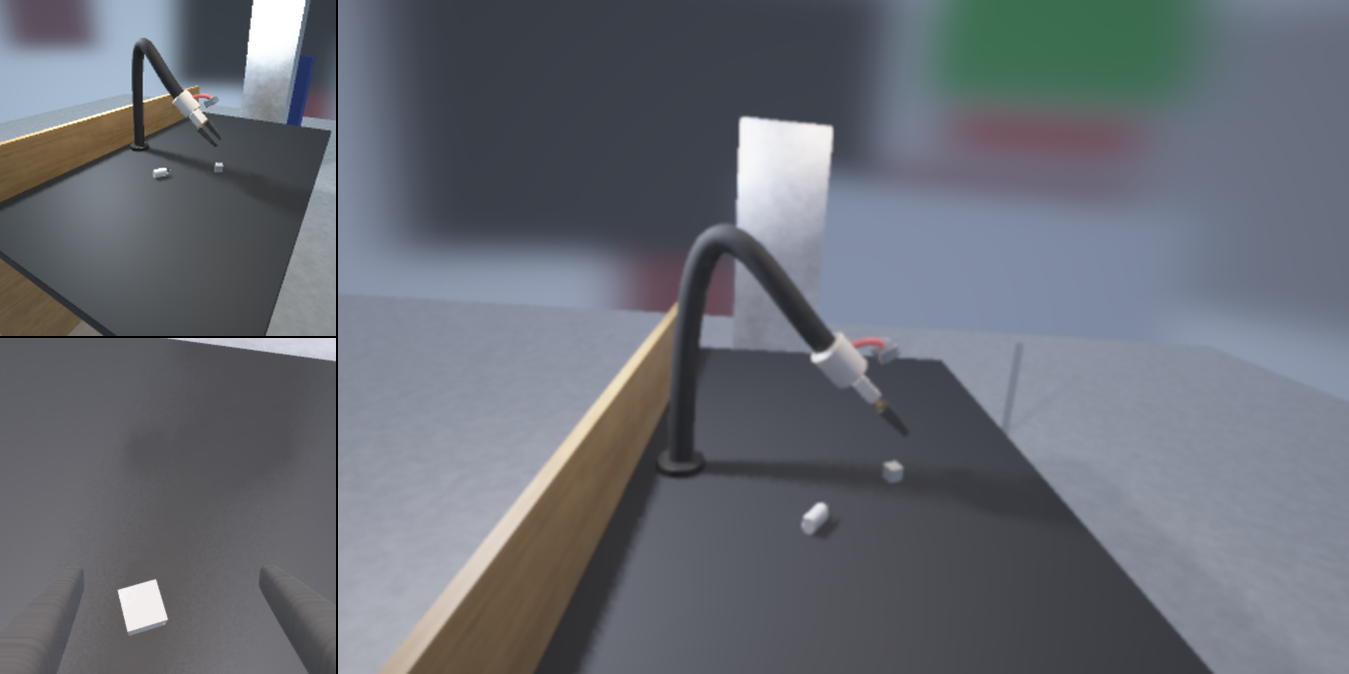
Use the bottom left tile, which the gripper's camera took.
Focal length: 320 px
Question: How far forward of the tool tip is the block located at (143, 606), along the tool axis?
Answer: The block located at (143, 606): 2.6 inches.

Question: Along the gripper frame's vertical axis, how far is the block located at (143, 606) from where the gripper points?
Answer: Estimate: 2.4 inches down.

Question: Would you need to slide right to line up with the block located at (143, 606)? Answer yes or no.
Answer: No

